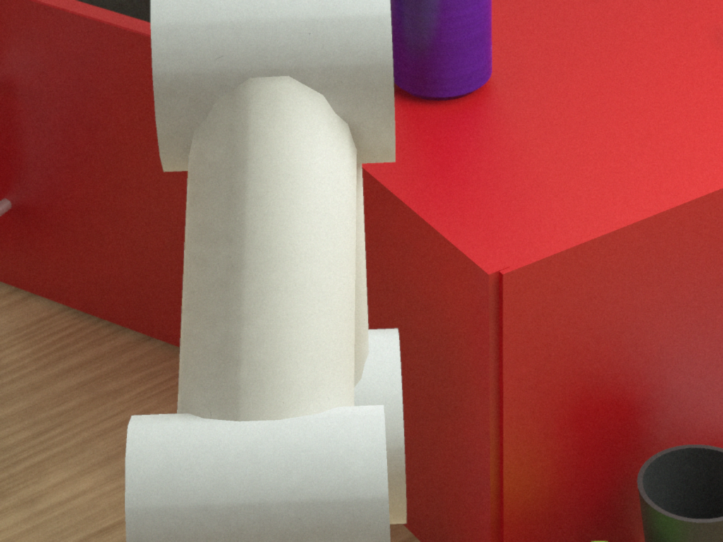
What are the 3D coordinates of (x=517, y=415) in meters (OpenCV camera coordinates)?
(0.087, 0.080, 1.502)

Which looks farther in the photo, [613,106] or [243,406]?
[613,106]

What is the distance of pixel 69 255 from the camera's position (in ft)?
5.947

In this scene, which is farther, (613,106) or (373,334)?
(613,106)

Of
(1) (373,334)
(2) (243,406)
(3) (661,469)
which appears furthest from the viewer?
(3) (661,469)

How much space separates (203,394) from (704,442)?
1.571 feet

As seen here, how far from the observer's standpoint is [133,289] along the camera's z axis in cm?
179.4

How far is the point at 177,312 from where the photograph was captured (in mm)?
1781

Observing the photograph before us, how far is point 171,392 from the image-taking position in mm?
1763

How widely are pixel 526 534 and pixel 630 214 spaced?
0.670 ft

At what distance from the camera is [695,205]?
58.93 inches

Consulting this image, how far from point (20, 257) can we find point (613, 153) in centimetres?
48.9

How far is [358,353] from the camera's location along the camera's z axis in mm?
1412

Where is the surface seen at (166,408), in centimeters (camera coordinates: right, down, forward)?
(-12.7, 8.9, 175.0)

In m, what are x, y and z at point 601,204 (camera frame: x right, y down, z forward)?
(0.133, -0.037, 1.493)

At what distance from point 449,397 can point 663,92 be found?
0.740 feet

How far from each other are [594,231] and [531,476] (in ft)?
0.508

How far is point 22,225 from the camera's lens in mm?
1824

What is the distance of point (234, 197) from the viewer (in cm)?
125.4

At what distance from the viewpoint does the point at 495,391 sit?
1.488 meters

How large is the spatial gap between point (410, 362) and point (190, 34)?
0.344 m

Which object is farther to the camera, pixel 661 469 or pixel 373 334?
pixel 661 469

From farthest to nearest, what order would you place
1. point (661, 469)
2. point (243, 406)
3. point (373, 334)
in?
point (661, 469), point (373, 334), point (243, 406)
